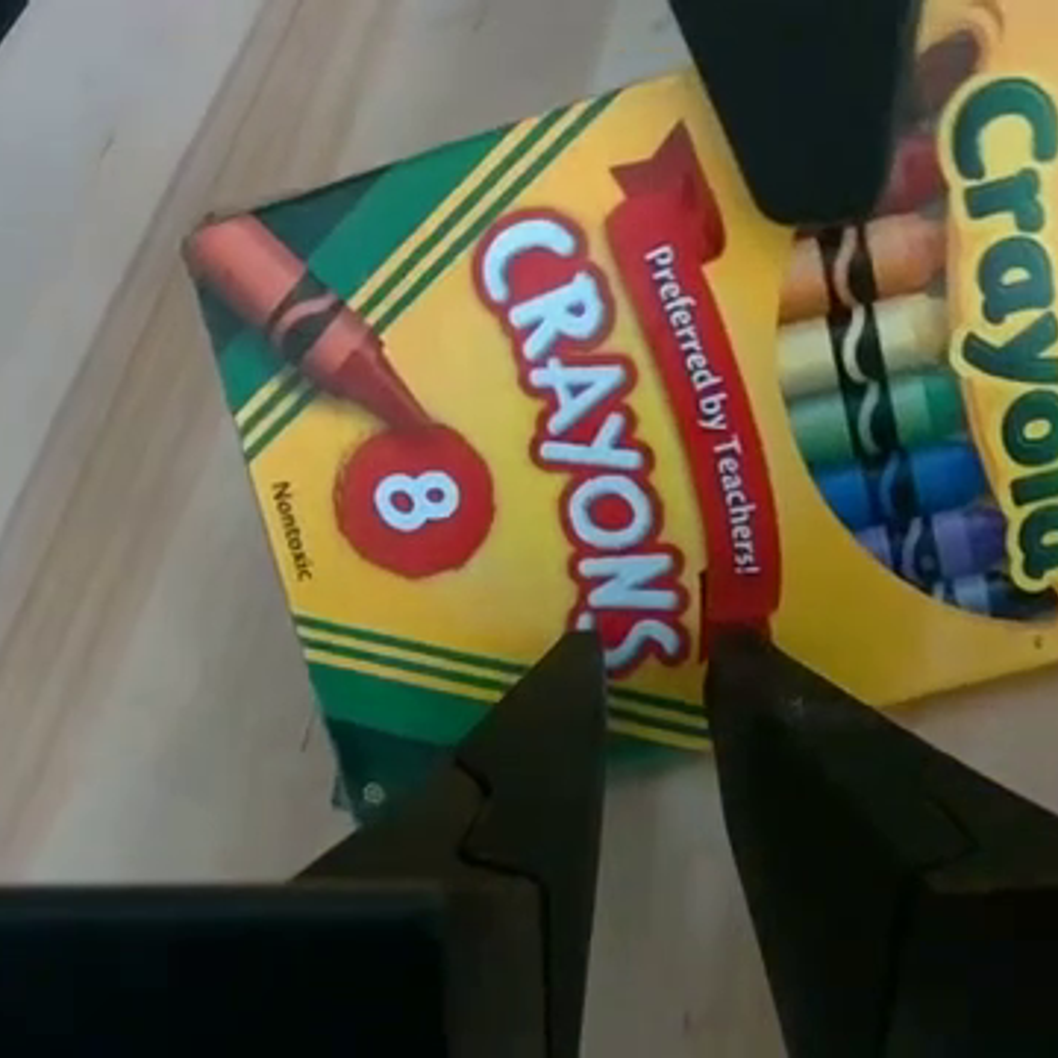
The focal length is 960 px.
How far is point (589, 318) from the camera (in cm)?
10.0
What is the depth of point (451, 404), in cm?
10.2
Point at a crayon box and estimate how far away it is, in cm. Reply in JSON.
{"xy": [639, 415], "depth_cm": 10.0}
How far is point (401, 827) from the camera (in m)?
0.065
